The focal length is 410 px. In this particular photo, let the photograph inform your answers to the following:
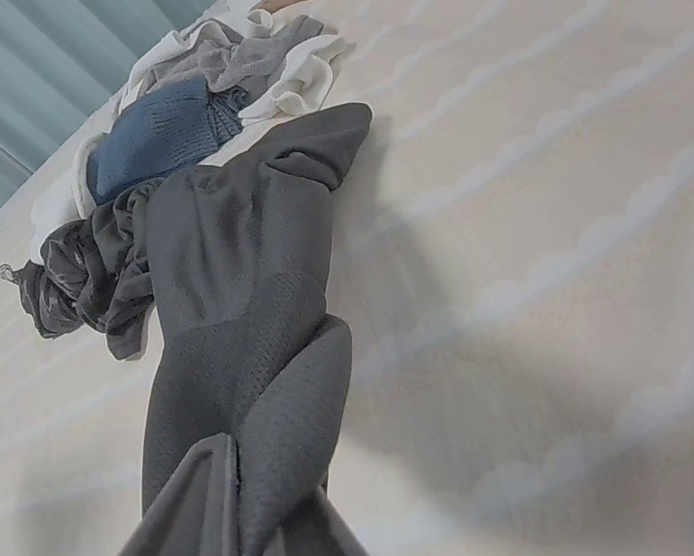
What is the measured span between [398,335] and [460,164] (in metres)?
0.113

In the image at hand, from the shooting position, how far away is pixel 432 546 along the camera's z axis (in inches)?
5.91

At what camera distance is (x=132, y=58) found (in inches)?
51.00

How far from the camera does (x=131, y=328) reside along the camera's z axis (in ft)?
1.014

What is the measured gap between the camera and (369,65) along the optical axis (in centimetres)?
36.1

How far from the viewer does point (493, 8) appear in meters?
0.311

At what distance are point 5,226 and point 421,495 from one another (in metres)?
1.347

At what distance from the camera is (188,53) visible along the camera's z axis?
415 millimetres

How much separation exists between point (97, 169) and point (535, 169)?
0.424 meters

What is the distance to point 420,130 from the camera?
28.3 centimetres

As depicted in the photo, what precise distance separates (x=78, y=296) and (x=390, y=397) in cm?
33.7

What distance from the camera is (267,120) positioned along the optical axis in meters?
0.404

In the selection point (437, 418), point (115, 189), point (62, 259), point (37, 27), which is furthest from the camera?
point (37, 27)

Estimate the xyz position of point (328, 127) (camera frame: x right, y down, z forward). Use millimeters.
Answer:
(-10, -103, 270)

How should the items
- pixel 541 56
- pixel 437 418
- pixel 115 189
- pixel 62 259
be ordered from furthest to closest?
pixel 115 189
pixel 62 259
pixel 541 56
pixel 437 418

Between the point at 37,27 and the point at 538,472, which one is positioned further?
the point at 37,27

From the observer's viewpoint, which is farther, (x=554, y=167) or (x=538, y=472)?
(x=554, y=167)

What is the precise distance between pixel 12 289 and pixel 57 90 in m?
1.208

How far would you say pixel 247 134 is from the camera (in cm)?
41.6

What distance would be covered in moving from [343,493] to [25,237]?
912 mm

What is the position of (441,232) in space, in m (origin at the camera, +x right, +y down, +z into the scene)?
(0.053, -0.024, 0.230)

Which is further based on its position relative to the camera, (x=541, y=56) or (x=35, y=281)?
(x=35, y=281)

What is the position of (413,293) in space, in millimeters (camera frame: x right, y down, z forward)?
(34, 8, 218)
